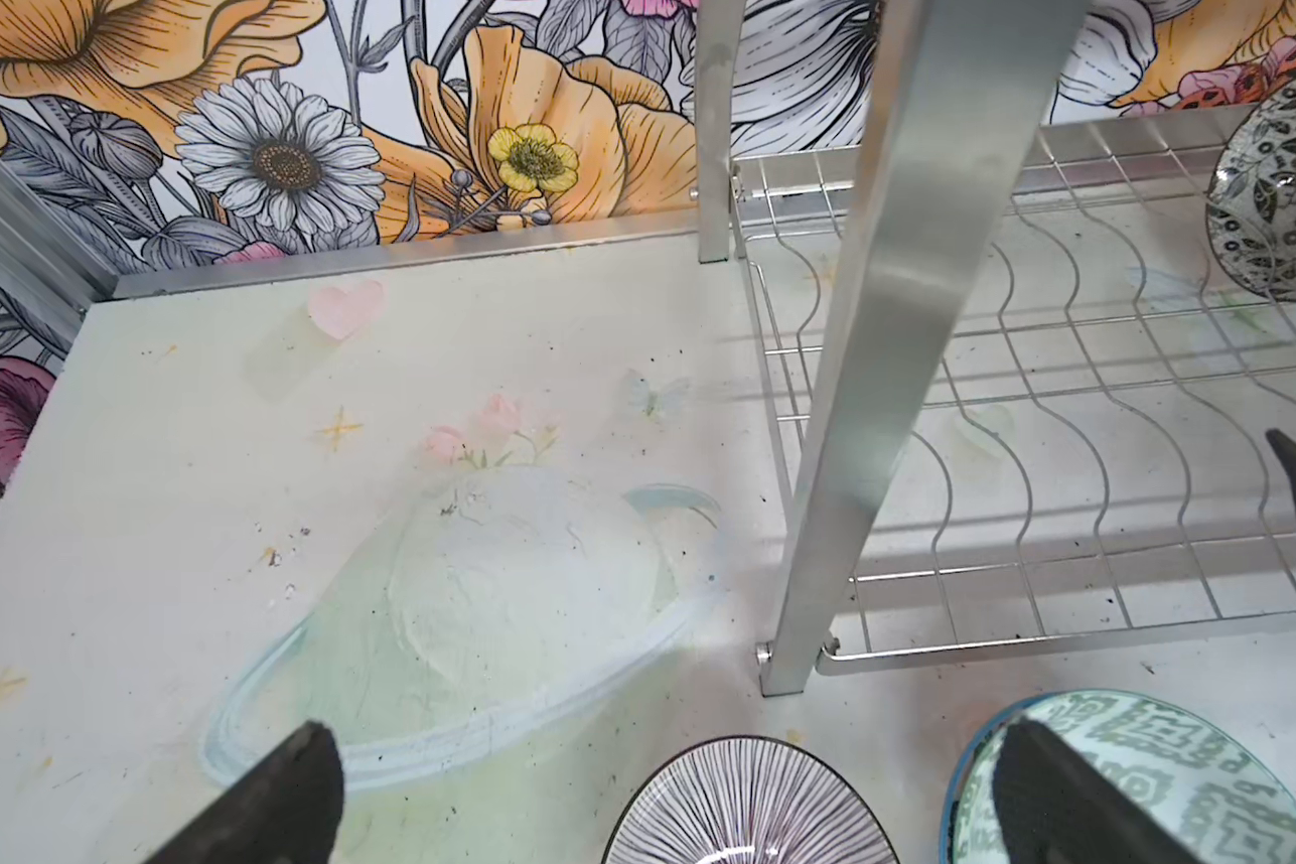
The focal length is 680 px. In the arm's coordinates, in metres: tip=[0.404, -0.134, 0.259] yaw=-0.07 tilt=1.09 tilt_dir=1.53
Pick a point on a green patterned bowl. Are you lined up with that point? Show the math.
Green patterned bowl: at (1170, 761)
Going straight down, the gripper lands at: (701, 860)
Gap right in the image ≈ 0.181 m
Gap up in the image ≈ 0.025 m
Image right, in the arm's axes = (cos(yaw), sin(yaw)) = (cos(-0.07), sin(-0.07)) = (0.998, -0.070)
Image up, in the arm's axes = (-sin(yaw), cos(yaw)) = (0.070, 0.998)
Move = gap right · image right + gap up · image up = 0.181 · (0.998, -0.070) + 0.025 · (0.070, 0.998) = (0.182, 0.012) m
New position = tip + move = (0.404, -0.134) + (0.182, 0.012) = (0.586, -0.122) m
Distance to move = √(0.182² + 0.012²) = 0.182 m
Lined up (within 0.02 m)? 0.182 ≥ 0.02, so no
